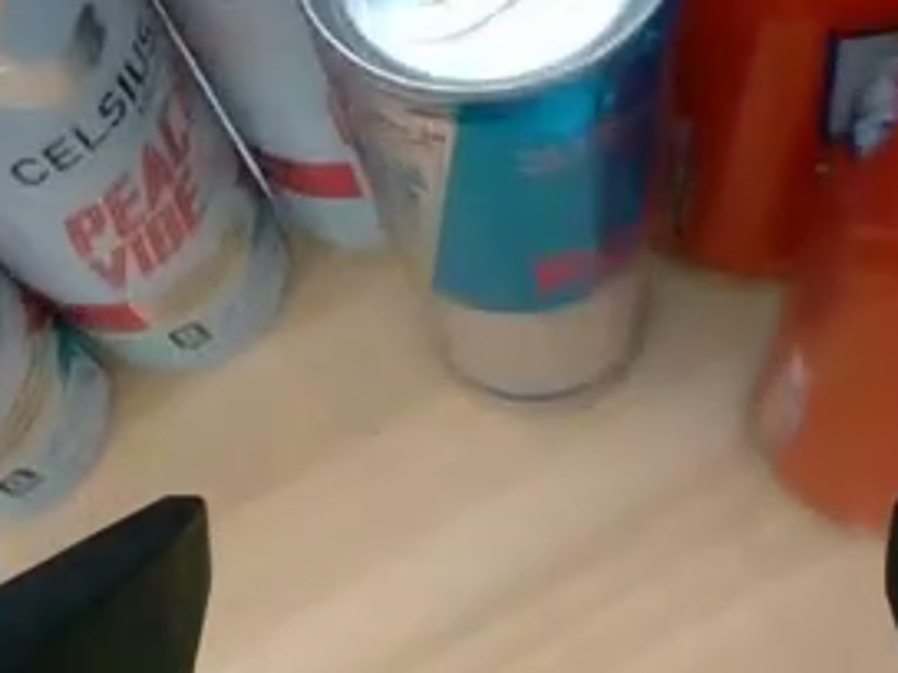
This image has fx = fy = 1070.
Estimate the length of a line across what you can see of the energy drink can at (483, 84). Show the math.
Actual span ~ 4.8 cm
Opposite edges: (323, 66), (661, 106)
Apparent span = sqrt((661 - 323)**2 + (106 - 66)**2) = 340 px
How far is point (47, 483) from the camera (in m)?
0.252
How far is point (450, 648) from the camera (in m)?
0.239
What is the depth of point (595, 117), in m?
0.144
